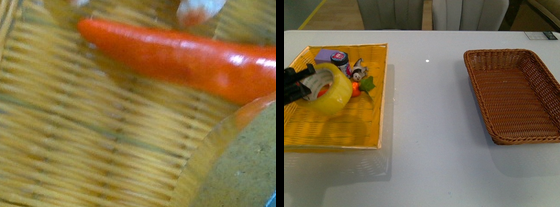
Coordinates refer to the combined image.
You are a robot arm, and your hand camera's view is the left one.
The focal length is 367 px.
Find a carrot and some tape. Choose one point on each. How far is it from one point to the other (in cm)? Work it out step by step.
Carrot: at (202, 64), depth ≈ 17.7 cm
Tape: at (238, 188), depth ≈ 7.5 cm
Offset across the image ≈ 4.9 cm
Depth offset = 17.7 - 7.5 = 10.2 cm
Distance = √(offset across the image² + depth offset²) = √(4.9² + 10.2²) = 11.3 cm
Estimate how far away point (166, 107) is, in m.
0.20
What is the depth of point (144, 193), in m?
0.19
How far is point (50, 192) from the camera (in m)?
0.17
